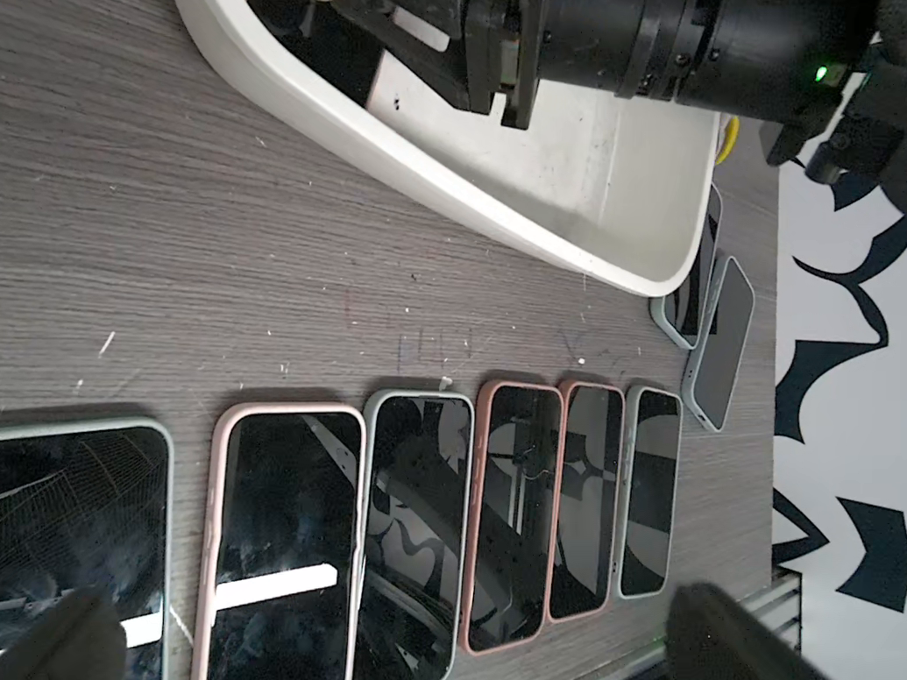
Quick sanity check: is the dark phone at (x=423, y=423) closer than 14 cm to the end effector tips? no
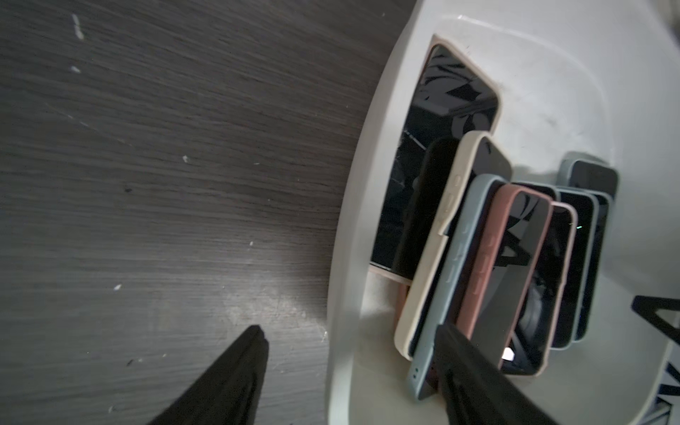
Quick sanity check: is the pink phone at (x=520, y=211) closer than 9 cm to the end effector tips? no
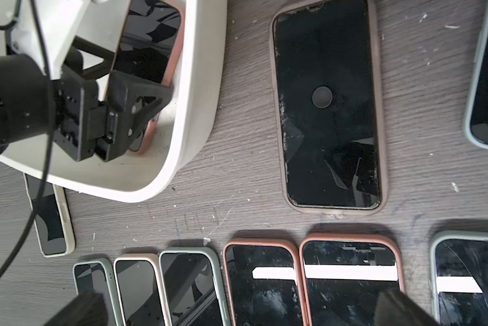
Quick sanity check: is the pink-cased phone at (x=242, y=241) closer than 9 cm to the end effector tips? no
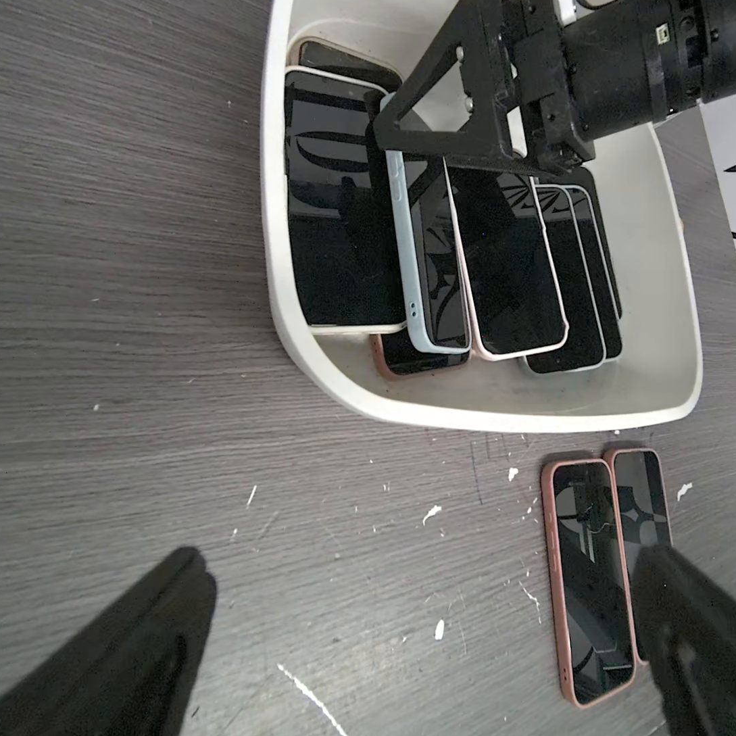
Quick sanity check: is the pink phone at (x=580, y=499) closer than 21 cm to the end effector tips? no
